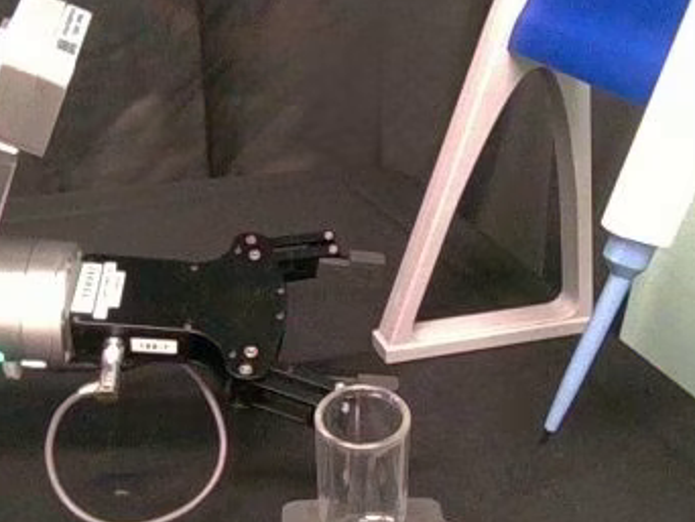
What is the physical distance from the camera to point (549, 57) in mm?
429

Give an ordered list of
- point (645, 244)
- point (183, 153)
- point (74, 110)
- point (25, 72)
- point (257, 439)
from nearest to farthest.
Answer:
1. point (25, 72)
2. point (645, 244)
3. point (257, 439)
4. point (74, 110)
5. point (183, 153)

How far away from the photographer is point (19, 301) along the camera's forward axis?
340mm

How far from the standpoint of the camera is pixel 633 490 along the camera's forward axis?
44.6cm

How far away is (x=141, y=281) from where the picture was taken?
0.368 meters

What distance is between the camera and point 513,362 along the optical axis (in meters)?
0.547

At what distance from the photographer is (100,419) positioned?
45.9 centimetres

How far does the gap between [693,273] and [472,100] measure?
0.535m

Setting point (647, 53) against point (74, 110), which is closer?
point (647, 53)

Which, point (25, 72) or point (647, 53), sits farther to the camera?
point (647, 53)

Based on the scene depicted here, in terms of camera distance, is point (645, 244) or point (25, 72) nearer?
point (25, 72)

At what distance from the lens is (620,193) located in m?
0.332

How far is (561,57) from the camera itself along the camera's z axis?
0.420 metres

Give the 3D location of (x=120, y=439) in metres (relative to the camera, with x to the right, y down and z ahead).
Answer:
(-0.128, 0.101, 0.444)

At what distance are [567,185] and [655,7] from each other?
0.596ft

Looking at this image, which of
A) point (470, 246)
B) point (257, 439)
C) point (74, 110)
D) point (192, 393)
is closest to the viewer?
point (257, 439)

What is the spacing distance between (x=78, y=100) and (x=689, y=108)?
1.905 ft

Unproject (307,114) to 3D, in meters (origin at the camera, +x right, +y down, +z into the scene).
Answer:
(-0.041, -0.151, 0.828)

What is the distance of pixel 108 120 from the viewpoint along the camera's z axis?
75.7 centimetres

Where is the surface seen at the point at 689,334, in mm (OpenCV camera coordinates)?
(386, 83, 924)

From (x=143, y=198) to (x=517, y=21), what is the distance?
1.427 feet

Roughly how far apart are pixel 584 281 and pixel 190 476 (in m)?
0.309

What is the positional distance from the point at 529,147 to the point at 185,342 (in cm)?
63.6
